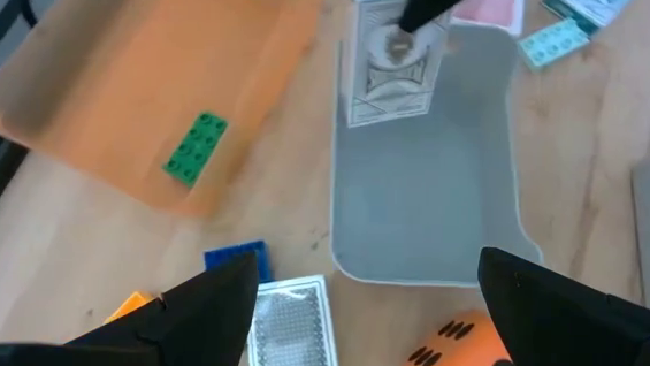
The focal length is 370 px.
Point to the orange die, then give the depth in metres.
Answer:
(468, 359), 0.216 metres

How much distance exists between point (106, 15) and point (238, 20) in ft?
0.403

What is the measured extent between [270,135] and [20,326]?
0.841 feet

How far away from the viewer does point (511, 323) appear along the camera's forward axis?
8.8cm

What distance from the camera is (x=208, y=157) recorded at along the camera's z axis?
31.7 cm

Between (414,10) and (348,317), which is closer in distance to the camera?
(414,10)

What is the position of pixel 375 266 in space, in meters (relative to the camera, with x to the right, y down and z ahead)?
(0.042, 0.069, 0.305)

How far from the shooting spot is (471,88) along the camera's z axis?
1.114 feet

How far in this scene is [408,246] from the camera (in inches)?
12.20

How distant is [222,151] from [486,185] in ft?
0.712

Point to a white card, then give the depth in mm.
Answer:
[293,336], 277 mm

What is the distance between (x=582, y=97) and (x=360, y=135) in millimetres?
218

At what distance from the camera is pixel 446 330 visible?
268mm

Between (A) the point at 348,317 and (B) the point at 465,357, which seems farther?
(A) the point at 348,317

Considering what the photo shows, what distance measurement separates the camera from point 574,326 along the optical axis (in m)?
0.068

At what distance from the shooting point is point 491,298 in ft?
0.319

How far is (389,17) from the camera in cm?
22.3

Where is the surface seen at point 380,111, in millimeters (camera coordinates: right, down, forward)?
(41, -53, 276)
